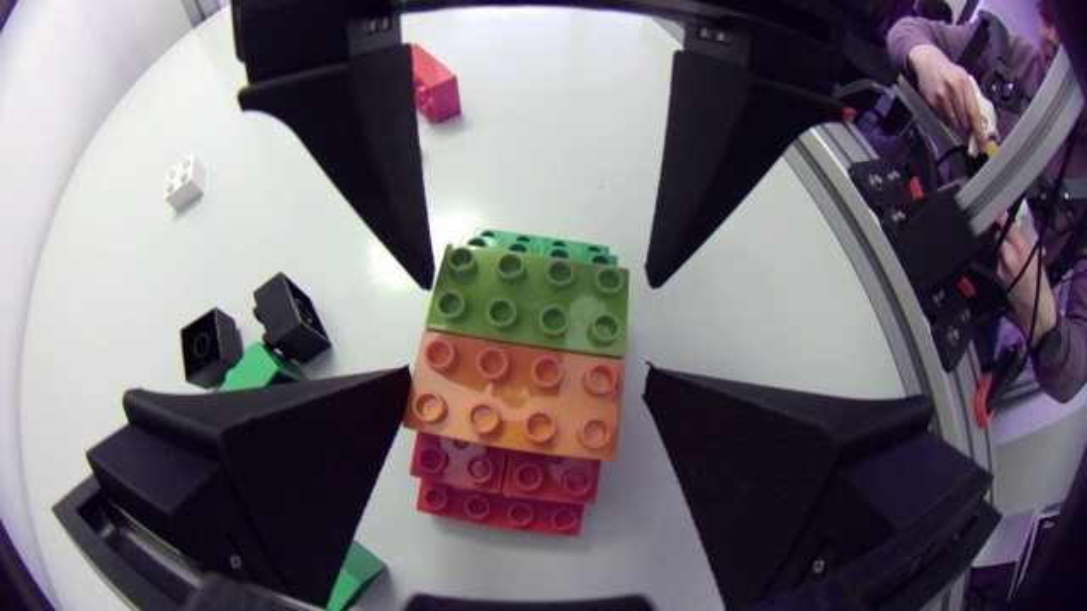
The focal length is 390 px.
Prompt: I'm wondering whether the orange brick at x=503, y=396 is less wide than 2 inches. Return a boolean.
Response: True

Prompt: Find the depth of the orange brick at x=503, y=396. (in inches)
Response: 4 inches.

